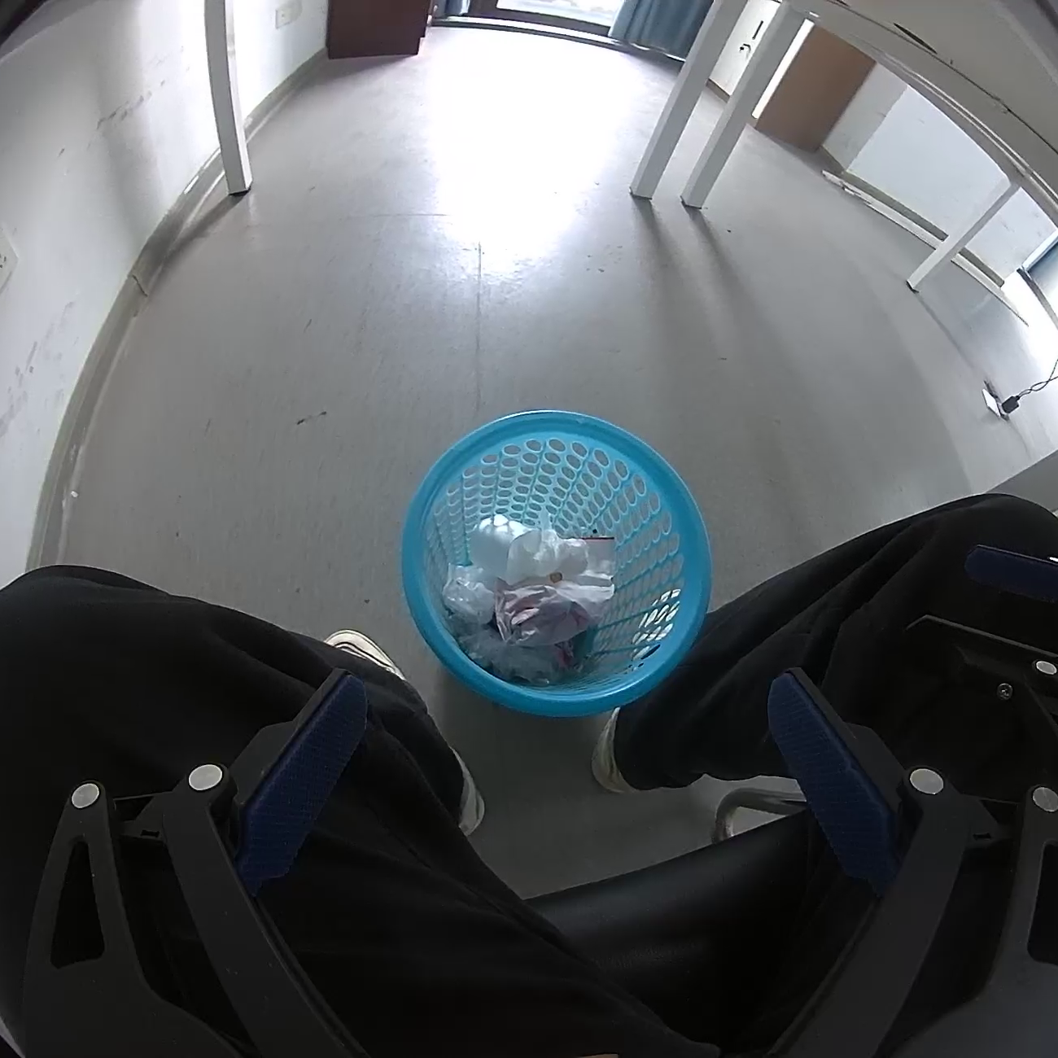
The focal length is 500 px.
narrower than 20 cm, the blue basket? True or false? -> False
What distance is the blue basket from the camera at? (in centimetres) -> 52.1
